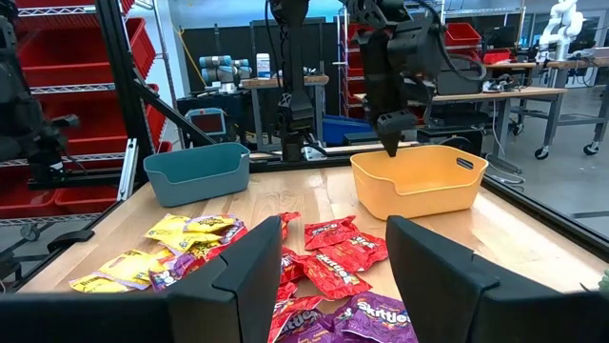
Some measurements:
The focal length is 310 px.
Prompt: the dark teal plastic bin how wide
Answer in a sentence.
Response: The physical width of the dark teal plastic bin comes out to 18.2cm.

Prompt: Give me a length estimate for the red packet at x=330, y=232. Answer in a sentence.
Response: A ruler laid along the red packet at x=330, y=232 would read about 7.7cm.

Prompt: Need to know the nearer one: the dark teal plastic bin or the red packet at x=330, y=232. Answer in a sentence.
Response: Comparing how far the dark teal plastic bin and the red packet at x=330, y=232 are from the camera, the nearer is the red packet.

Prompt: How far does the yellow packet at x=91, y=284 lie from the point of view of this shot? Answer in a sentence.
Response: The yellow packet at x=91, y=284 appears at a camera distance of 35.5cm.

